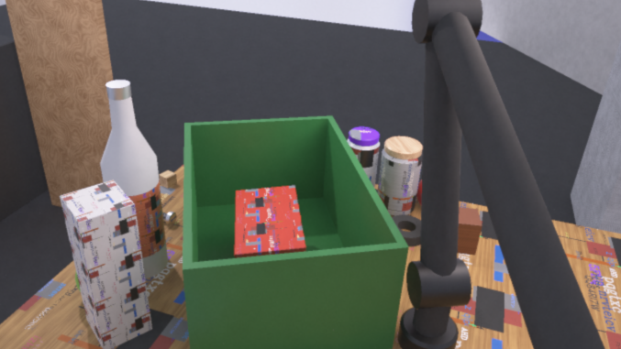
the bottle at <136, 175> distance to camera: 28.2 inches
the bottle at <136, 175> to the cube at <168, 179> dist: 12.0 inches
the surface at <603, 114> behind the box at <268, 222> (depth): 58.9 inches
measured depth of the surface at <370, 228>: 28.8 inches
